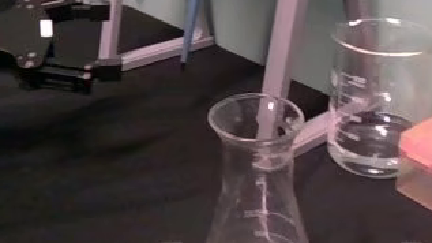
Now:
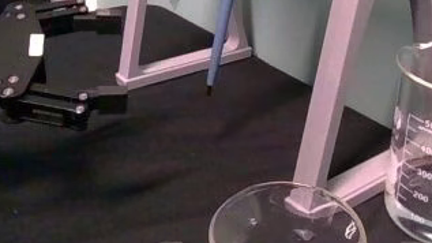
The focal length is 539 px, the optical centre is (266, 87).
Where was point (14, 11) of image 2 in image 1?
[23, 3]
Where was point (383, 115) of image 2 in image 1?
[323, 85]
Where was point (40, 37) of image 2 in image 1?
[48, 22]
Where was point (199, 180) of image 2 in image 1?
[178, 140]
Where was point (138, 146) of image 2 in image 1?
[123, 118]
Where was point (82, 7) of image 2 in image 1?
out of view
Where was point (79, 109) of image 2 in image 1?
[86, 76]
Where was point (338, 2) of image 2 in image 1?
out of view
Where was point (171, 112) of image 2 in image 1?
[147, 91]
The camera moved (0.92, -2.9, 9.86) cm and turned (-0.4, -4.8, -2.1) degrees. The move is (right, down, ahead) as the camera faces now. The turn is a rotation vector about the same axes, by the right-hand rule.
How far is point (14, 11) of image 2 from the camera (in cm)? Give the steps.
Same point in image 1: (23, 3)
Lens distortion: small
Corrected for the turn = (23, 3) rotated by (0.4, 4.8, 2.1) degrees = (78, -6)
Shift in x = 78 - 14 = 64 px
Pixels from centre = 78 - 266 = -188 px
Depth = (focal length * move right - pixels from centre * move ahead) / shift = (539 * 0.92 - (-188) * 9.86) / 64 = (495.88 - (-1853.68)) / 64 = 2349.56 / 64 = 36.7 cm
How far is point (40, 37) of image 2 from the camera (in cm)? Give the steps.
Same point in image 1: (48, 22)
Lens distortion: small
Corrected for the turn = (48, 22) rotated by (0.4, 4.8, 2.1) degrees = (101, 13)
Shift in x = 101 - 40 = 61 px
Pixels from centre = 101 - 266 = -165 px
Depth = (focal length * move right - pixels from centre * move ahead) / shift = (539 * 0.92 - (-165) * 9.86) / 61 = (495.88 - (-1626.9)) / 61 = 2122.78 / 61 = 34.8 cm
